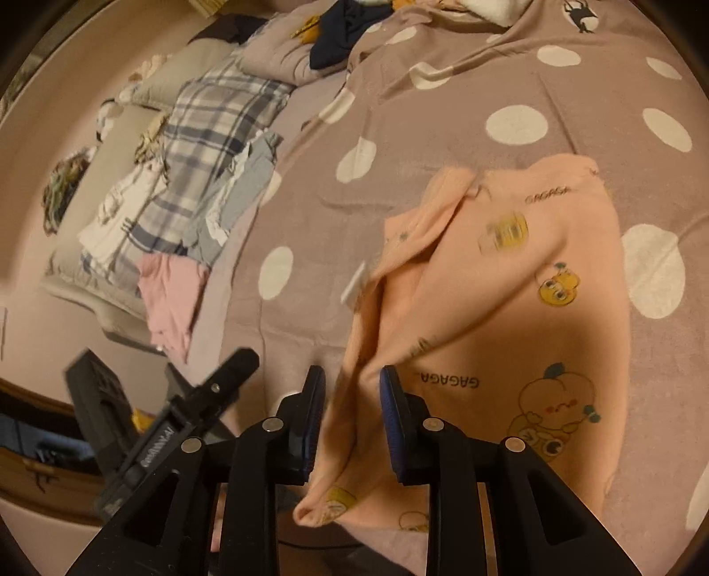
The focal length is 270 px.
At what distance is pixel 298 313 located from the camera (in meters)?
0.272

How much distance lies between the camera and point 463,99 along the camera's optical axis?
236 mm

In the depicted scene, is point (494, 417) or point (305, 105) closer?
point (494, 417)

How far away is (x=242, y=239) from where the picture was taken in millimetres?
420

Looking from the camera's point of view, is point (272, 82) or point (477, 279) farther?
point (272, 82)

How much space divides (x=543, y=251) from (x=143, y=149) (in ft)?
2.984

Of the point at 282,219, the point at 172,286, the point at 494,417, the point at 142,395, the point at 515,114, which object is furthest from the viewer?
the point at 142,395

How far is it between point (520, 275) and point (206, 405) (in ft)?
0.576

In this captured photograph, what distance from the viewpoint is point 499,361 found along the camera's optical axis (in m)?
0.119

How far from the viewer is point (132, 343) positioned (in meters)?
0.589

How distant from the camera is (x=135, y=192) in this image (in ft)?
1.524

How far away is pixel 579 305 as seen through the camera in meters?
0.099

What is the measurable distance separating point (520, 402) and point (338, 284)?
185 millimetres

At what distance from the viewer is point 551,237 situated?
11.2 centimetres

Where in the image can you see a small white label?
(354, 286)

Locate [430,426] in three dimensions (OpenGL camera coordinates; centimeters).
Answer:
(2.5, -3.9, -7.8)

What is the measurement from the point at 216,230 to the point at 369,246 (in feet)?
1.280

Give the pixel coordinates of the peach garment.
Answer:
(501, 319)

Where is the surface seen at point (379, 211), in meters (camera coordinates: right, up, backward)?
(0.025, 0.088, -0.251)
